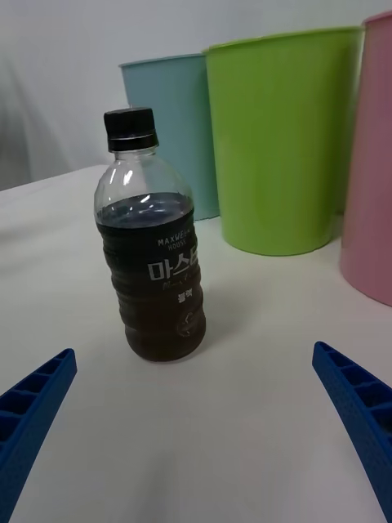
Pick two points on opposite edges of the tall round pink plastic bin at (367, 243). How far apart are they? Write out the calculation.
True span ≈ 22.3 cm
Edge pixels: (366, 20), (366, 294)
Apparent span = 294 − 20 = 274 px
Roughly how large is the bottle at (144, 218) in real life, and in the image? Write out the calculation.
True span ≈ 17.9 cm
Edge pixels: (133, 108), (160, 360)
Apparent span = √((160 − 133)² + (360 − 108)²) = 253 px
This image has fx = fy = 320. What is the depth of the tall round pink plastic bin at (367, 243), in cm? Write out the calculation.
Depth = focal length × true span / apparent span = 320 × 22.3 / 274 = 26.0 cm
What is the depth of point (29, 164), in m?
1.426
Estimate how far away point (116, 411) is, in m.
0.223
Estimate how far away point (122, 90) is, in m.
0.725
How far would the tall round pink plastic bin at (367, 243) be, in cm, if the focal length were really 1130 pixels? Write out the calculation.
Depth = focal length × true span / apparent span = 1130 × 22.3 / 274 = 92.0 cm
